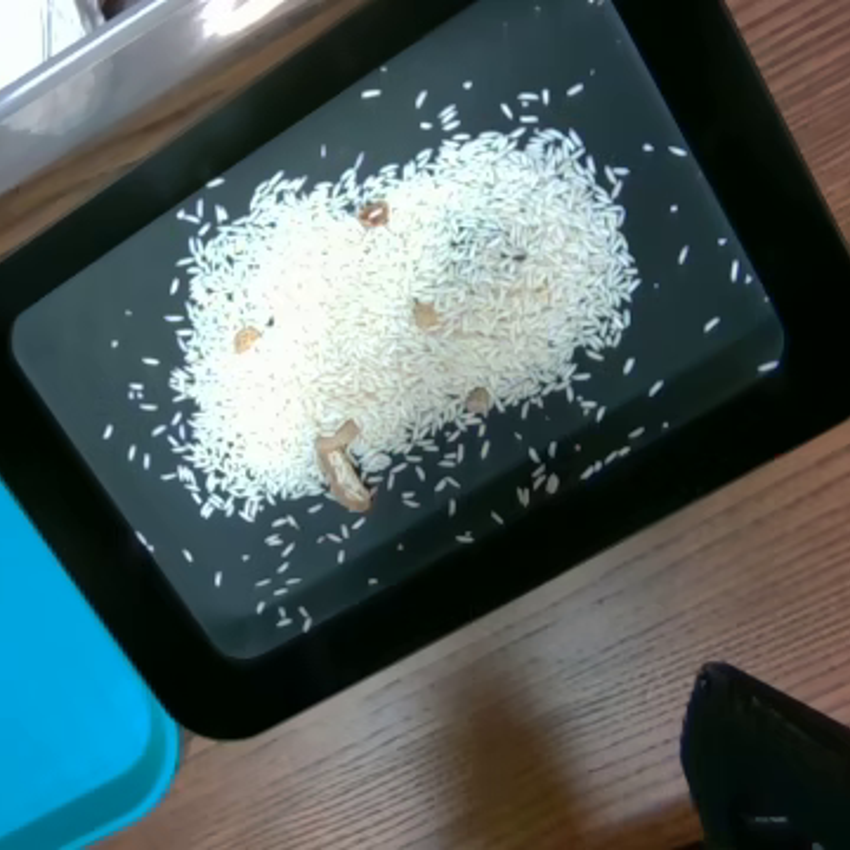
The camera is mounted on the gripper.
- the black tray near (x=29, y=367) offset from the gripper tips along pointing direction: 207 mm.
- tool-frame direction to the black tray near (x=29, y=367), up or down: Down.
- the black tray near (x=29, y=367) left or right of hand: Left.
